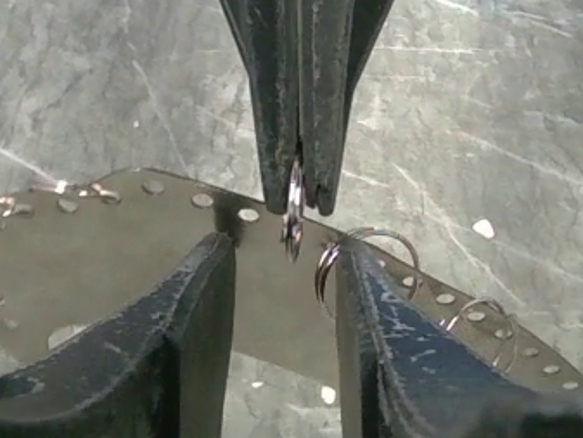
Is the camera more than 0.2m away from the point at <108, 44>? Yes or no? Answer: Yes
